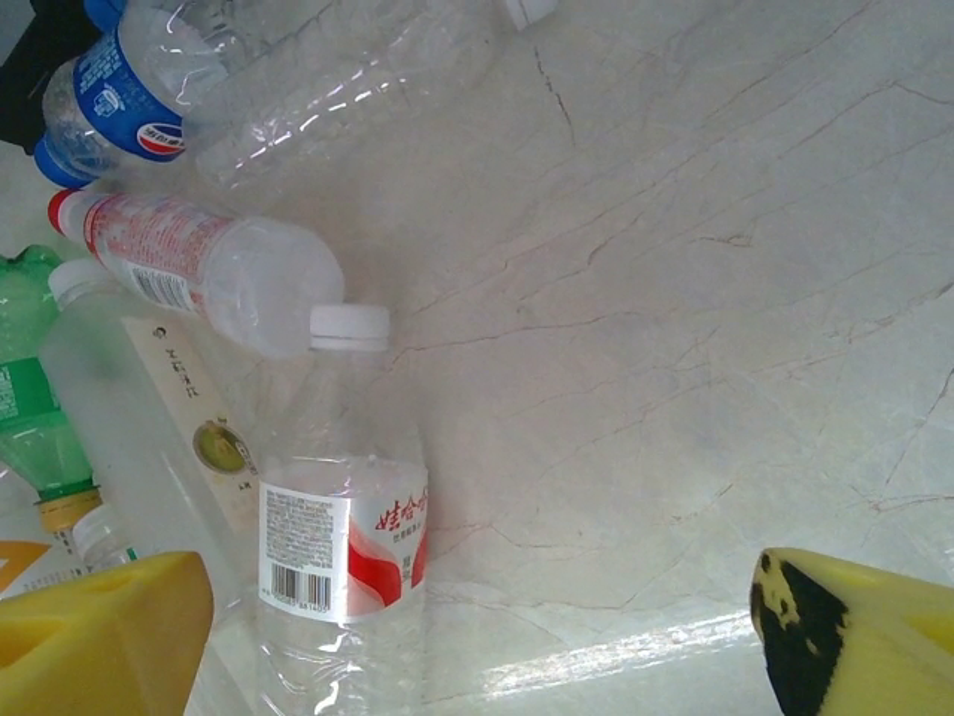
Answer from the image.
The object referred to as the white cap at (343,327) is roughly 3 centimeters long.
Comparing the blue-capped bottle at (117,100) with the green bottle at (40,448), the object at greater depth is the green bottle.
